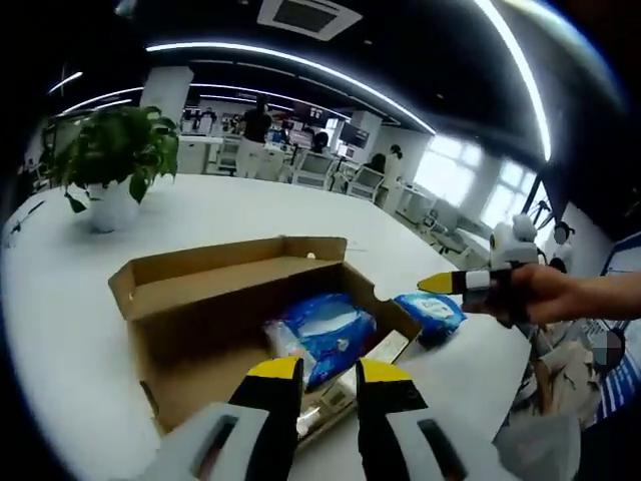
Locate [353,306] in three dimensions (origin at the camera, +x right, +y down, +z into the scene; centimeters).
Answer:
(3.3, 6.4, 28.7)

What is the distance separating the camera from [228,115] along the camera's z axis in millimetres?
4247

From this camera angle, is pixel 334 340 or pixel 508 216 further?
pixel 508 216

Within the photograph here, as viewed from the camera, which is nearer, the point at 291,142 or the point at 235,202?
the point at 235,202

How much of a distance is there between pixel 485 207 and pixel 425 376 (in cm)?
437.0

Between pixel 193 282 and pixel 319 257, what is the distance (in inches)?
8.00

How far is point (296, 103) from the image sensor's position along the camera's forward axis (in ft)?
7.785

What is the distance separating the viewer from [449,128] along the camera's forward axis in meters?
3.507

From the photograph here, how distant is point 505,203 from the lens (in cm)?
289.8

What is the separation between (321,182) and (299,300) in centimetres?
256.6

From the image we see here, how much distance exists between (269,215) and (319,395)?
51.1 cm

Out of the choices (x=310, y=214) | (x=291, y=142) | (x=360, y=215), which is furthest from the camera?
(x=291, y=142)

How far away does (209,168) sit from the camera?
2.552m

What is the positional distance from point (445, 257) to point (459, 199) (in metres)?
2.051

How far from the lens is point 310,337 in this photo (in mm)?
226

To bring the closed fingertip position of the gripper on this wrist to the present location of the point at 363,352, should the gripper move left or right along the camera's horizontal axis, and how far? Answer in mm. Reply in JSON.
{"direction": "right", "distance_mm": 46}

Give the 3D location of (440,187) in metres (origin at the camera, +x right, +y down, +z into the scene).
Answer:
(2.437, -1.590, 3.996)

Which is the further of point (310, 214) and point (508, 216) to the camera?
point (508, 216)

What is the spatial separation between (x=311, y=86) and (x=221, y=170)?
131.43 inches

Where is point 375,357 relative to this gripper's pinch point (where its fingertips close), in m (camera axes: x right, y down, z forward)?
(0.053, 0.057, 0.089)

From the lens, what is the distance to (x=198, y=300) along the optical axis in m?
0.171

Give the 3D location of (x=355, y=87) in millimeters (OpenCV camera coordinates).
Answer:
(544, -3679, 3363)

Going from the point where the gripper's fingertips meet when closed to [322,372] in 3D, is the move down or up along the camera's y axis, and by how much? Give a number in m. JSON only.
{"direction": "down", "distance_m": 0.074}

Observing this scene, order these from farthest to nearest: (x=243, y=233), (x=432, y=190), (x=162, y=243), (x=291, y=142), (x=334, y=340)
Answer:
(x=432, y=190), (x=291, y=142), (x=243, y=233), (x=162, y=243), (x=334, y=340)

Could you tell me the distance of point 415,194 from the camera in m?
3.920

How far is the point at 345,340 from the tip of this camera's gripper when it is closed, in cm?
11.6

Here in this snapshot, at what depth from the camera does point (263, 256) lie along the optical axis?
0.382 metres
